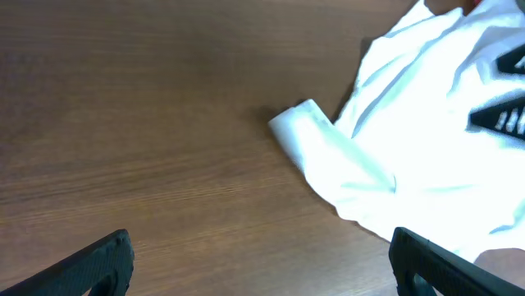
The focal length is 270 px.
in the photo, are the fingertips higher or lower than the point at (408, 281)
higher
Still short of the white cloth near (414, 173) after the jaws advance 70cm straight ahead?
nope
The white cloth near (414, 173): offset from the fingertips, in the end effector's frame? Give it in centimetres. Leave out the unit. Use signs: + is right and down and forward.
+23, +14, +28
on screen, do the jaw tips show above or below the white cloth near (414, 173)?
below
